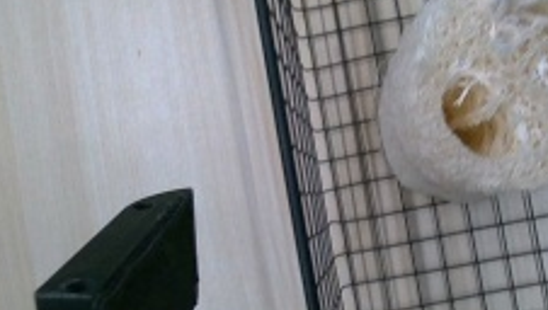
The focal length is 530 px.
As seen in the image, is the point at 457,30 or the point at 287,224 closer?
the point at 457,30

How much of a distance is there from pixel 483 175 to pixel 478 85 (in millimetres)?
24

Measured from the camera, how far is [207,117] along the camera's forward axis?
9.22 inches

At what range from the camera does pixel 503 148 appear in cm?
13.6

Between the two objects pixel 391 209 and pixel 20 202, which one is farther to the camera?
pixel 20 202

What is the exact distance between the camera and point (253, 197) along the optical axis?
0.748 ft

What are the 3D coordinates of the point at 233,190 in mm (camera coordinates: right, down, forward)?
(-17, 15, 230)

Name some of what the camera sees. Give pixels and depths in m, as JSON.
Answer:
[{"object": "sponge", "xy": [505, 93], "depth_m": 0.135}]

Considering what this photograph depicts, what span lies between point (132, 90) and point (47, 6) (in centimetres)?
5.6

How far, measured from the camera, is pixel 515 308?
0.670 feet

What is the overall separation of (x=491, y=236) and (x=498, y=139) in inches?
3.39

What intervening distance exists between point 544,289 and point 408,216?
2.48 inches

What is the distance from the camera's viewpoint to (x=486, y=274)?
20.8 centimetres

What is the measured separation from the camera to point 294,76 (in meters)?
0.219

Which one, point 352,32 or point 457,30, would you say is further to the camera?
point 352,32

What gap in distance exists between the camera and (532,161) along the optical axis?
13.5 cm

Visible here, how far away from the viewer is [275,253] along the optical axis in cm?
22.5

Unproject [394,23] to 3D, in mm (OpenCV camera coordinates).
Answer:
(51, -56, 222)
